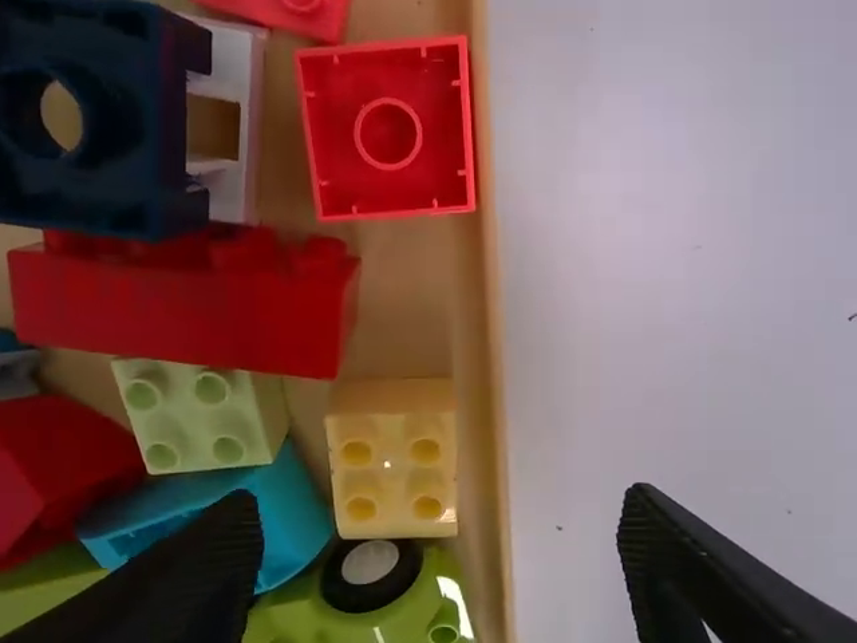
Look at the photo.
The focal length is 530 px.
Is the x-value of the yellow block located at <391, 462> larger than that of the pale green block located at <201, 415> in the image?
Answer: yes
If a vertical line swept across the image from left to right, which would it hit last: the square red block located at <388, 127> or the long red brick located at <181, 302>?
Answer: the square red block
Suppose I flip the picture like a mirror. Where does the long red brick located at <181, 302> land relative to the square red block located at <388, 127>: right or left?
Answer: right
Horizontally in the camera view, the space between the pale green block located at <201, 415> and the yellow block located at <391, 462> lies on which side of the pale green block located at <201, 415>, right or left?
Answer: right
